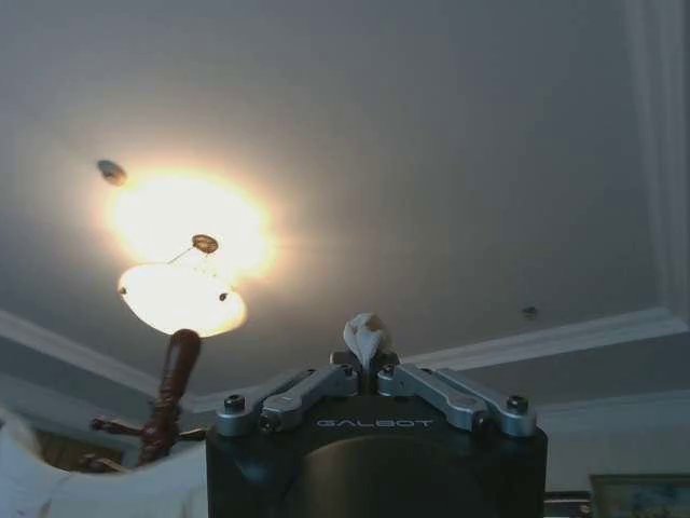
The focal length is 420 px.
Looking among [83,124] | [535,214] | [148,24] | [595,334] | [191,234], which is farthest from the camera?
[595,334]

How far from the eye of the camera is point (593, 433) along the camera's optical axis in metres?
3.080

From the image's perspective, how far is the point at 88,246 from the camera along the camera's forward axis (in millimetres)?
2255

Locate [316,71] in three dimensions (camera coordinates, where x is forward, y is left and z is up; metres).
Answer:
(1.398, 0.080, 0.627)

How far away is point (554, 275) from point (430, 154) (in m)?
1.055

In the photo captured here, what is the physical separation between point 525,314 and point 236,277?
1.700 m

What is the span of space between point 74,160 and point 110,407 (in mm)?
3480

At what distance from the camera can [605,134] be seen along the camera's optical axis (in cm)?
152.3

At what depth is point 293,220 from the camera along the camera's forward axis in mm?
1990

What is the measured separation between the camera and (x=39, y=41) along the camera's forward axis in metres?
1.355

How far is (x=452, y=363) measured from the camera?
285.6 cm

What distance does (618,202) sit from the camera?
69.58 inches

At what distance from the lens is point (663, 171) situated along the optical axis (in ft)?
5.085

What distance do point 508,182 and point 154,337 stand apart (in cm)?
257.6

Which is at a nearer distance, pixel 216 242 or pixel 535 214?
pixel 535 214

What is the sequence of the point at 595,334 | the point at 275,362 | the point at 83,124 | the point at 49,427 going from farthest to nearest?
the point at 49,427, the point at 275,362, the point at 595,334, the point at 83,124

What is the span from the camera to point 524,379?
114.64 inches

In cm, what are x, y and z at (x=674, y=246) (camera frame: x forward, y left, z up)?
(182.3, -145.3, 6.1)

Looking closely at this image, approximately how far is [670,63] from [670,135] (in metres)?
0.291

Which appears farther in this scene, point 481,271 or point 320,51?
point 481,271

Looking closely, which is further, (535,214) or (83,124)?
(535,214)

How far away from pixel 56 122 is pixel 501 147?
5.584 ft

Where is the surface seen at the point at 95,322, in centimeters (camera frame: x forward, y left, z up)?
(297.8, 173.9, -43.7)
